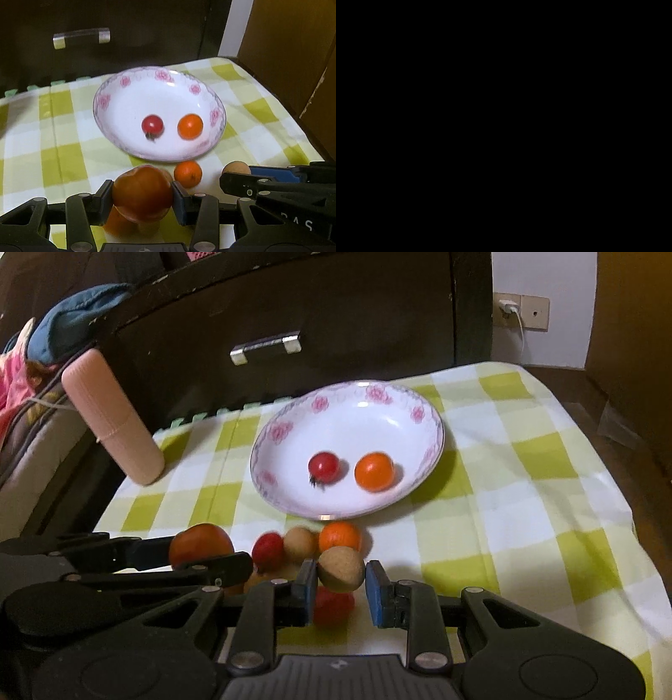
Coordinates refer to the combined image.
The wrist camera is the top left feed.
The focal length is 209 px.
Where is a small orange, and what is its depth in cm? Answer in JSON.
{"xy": [190, 126], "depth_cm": 25.9}
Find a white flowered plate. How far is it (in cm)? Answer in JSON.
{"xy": [114, 105], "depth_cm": 30.1}
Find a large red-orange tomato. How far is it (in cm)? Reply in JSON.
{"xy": [142, 194], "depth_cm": 12.7}
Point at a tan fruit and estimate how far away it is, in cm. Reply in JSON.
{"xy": [236, 167], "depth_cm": 16.6}
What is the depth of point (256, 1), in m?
0.673
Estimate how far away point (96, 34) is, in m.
0.291
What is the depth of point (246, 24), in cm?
78.8
